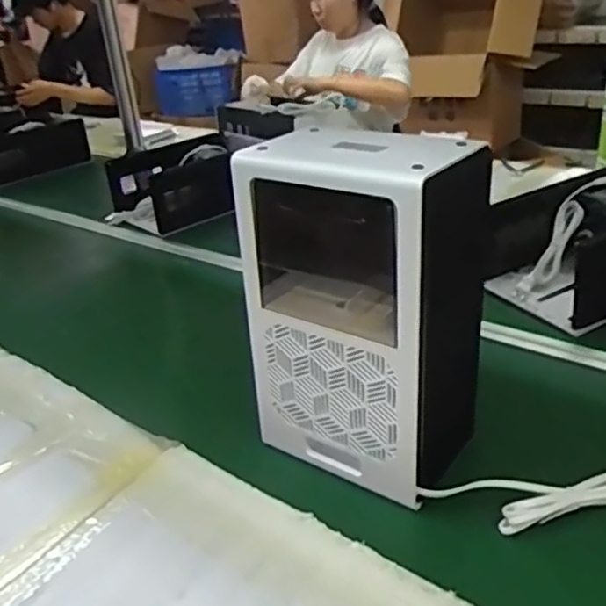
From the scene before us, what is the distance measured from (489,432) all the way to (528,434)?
0.040m

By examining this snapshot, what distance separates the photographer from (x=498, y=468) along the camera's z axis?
65.9 centimetres

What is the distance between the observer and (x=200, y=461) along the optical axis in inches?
28.13

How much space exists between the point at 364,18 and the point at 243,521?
188.4 cm

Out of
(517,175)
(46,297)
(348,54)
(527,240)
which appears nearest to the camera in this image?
(527,240)

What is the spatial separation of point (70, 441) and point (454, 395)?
0.459 meters

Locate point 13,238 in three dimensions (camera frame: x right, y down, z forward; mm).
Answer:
(-684, -153, 1517)

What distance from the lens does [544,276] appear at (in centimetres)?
103.7

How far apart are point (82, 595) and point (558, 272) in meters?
0.830

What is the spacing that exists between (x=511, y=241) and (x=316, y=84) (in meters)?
1.098

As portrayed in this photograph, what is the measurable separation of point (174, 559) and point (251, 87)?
177.9cm

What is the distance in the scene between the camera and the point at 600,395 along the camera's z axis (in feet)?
2.449

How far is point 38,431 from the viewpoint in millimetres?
797

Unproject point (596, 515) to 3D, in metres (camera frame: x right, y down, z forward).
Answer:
(0.287, 0.207, 0.626)

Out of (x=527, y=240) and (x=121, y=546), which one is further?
(x=527, y=240)

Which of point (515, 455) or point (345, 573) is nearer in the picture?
point (345, 573)

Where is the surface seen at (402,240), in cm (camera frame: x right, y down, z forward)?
(8.2, -5.2, 53.1)

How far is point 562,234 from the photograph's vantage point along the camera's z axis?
3.444 feet

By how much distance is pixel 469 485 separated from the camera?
640 millimetres

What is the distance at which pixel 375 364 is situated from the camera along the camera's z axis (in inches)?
23.89

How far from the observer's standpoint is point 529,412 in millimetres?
714

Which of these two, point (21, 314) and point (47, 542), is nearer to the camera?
point (47, 542)

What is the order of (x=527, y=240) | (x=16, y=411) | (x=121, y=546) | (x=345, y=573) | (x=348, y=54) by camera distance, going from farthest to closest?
1. (x=348, y=54)
2. (x=527, y=240)
3. (x=16, y=411)
4. (x=121, y=546)
5. (x=345, y=573)
